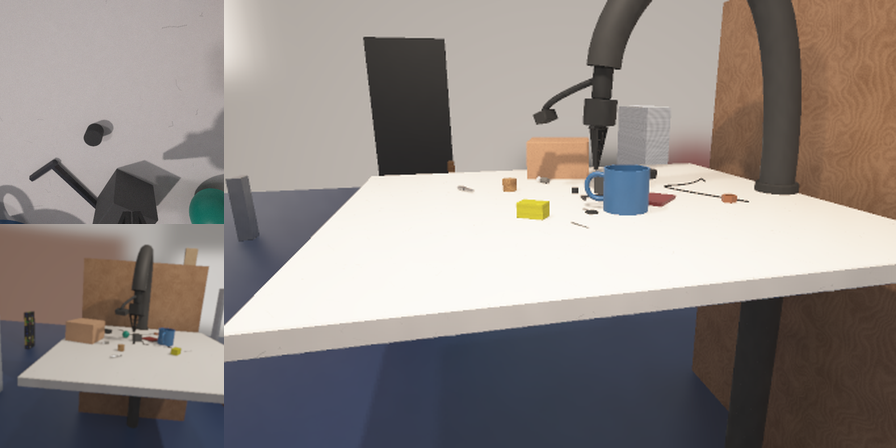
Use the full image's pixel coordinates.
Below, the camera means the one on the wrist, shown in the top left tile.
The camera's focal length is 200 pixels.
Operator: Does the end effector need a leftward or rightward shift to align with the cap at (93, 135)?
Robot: left
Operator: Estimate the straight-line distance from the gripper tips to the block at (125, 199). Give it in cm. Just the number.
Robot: 2.0
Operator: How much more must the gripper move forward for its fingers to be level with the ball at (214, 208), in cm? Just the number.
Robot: 1.8
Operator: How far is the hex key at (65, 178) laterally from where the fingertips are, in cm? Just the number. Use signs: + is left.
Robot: 5.8
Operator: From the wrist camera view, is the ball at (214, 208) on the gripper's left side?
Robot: no
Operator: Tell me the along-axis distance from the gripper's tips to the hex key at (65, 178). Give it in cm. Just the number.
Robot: 4.5
